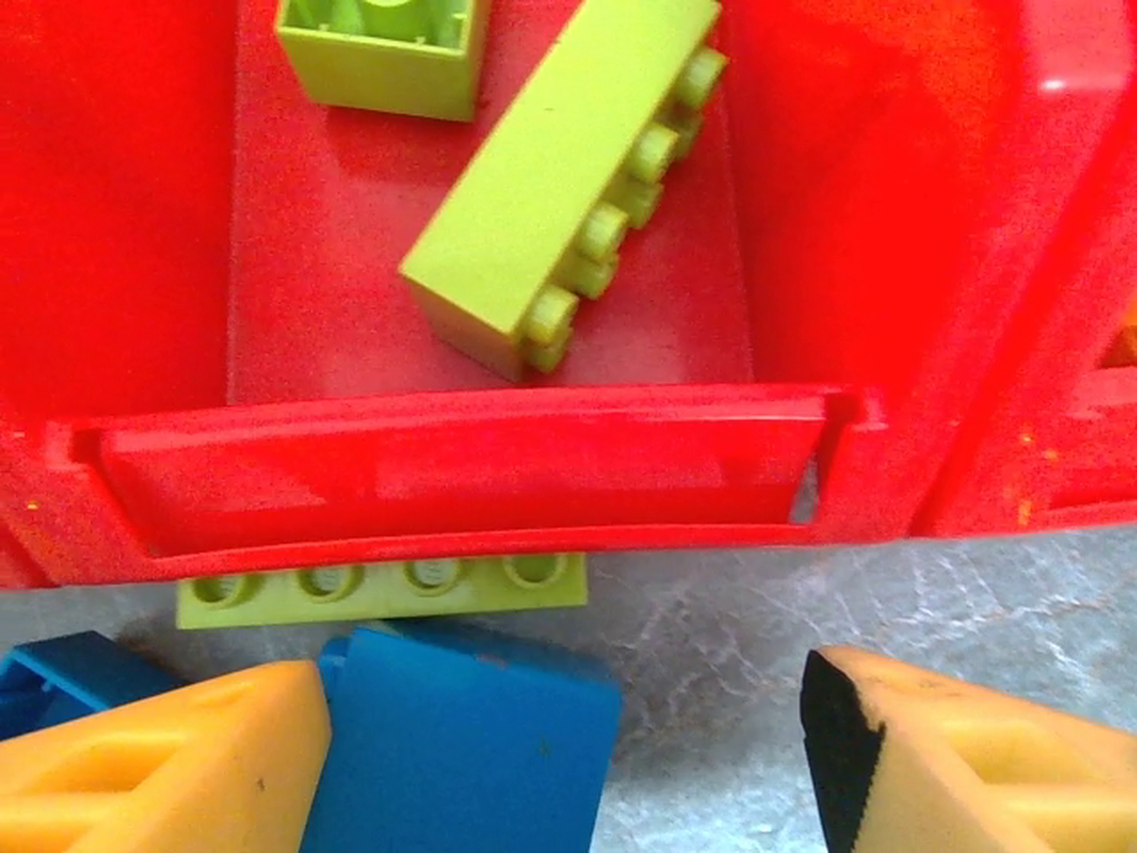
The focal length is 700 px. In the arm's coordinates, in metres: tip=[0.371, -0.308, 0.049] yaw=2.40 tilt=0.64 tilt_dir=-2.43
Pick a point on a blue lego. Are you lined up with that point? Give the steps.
Blue lego: pixel (475, 736)
Where the gripper would land, going straight down: (567, 684)
Error right in the picture ~ -0.013 m
Error up in the picture ~ -0.007 m
Picture right, in the arm's axes = (cos(yaw), sin(yaw)) = (cos(2.40), sin(2.40)) = (-0.737, 0.675)
Picture up, in the arm's axes = (-sin(yaw), cos(yaw)) = (-0.675, -0.737)
Move = error right * picture right + error up * picture up = -0.013 * (-0.737, 0.675) + (-0.007) * (-0.675, -0.737) = (0.014, -0.004) m
Goal = tip + move = (0.371, -0.308) + (0.014, -0.004) = (0.385, -0.312) m
Length of the move = sqrt(0.014**2 + (-0.004)**2) = 0.015 m
Lined up (within 0.02 m)? 0.015 < 0.02, so yes
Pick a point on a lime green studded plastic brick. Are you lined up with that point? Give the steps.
Lime green studded plastic brick: pixel (523, 239)
Where the gripper would land, going straight down: (567, 684)
Error right in the picture ~ -0.006 m
Error up in the picture ~ 0.062 m
Picture right, in the arm's axes = (cos(yaw), sin(yaw)) = (cos(2.40), sin(2.40)) = (-0.737, 0.675)
Picture up, in the arm's axes = (-sin(yaw), cos(yaw)) = (-0.675, -0.737)
Move = error right * picture right + error up * picture up = -0.006 * (-0.737, 0.675) + 0.062 * (-0.675, -0.737) = (-0.037, -0.050) m
Goal = tip + move = (0.371, -0.308) + (-0.037, -0.050) = (0.334, -0.358) m
Length of the move = sqrt((-0.037)**2 + (-0.050)**2) = 0.062 m
Lined up (within 0.02 m)? 0.062 >= 0.02, so no
